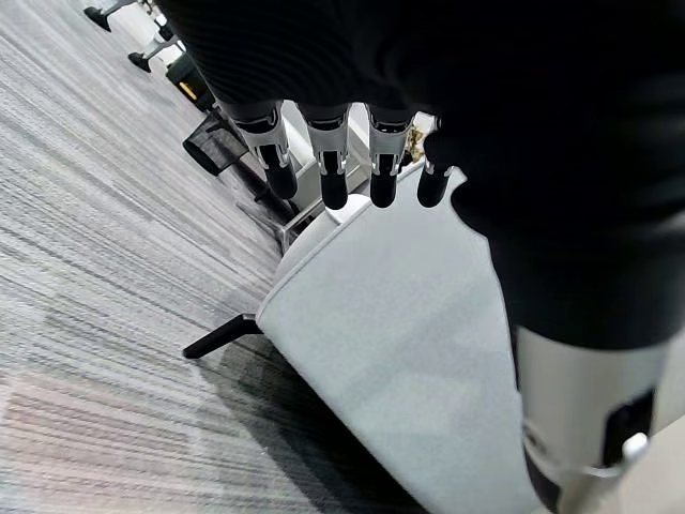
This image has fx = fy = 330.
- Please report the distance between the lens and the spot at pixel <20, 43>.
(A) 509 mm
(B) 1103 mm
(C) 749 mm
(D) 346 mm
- (C) 749 mm
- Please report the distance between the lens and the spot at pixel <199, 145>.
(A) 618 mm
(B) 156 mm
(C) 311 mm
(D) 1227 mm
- (D) 1227 mm
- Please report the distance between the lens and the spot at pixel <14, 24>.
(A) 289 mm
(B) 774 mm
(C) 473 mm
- (B) 774 mm
